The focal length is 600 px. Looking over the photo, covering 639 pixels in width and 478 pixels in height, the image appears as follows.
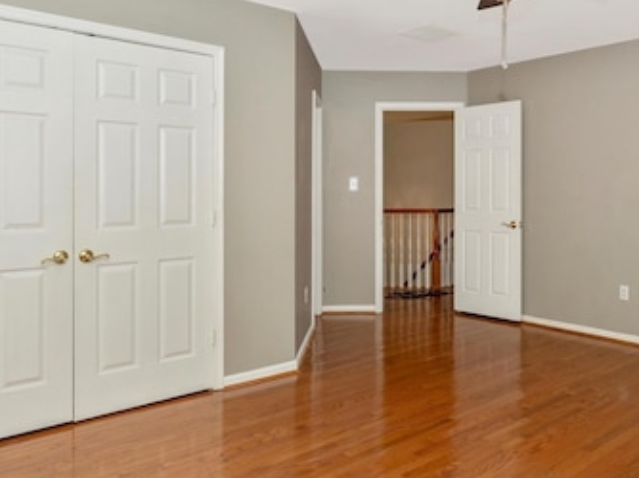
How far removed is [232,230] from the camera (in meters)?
4.14

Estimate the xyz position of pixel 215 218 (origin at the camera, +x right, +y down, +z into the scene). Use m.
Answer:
(-0.65, -0.14, 4.04)

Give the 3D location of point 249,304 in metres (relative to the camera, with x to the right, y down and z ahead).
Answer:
(-0.45, 0.44, 4.25)

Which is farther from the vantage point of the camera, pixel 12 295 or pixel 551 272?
pixel 551 272

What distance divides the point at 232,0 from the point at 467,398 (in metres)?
2.98

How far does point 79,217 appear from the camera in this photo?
140 inches

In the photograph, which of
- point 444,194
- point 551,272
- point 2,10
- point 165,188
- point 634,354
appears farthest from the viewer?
point 444,194

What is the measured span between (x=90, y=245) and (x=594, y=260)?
13.2 ft

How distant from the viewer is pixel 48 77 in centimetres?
340

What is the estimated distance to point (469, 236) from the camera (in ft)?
20.0

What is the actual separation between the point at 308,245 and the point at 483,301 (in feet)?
6.26

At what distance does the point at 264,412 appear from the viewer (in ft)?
12.1

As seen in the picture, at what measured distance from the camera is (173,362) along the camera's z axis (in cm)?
395

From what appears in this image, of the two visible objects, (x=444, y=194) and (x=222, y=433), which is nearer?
(x=222, y=433)

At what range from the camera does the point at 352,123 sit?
634 centimetres

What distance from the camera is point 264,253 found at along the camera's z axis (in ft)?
14.1

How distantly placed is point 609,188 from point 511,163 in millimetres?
982

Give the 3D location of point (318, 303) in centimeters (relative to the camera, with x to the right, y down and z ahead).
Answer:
(2, 66, 640)

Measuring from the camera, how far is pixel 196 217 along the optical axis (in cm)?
398

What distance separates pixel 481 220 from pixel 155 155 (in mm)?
3426

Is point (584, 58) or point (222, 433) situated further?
point (584, 58)

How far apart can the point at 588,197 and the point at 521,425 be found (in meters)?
2.66

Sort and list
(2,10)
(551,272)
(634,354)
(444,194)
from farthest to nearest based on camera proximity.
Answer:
1. (444,194)
2. (551,272)
3. (634,354)
4. (2,10)
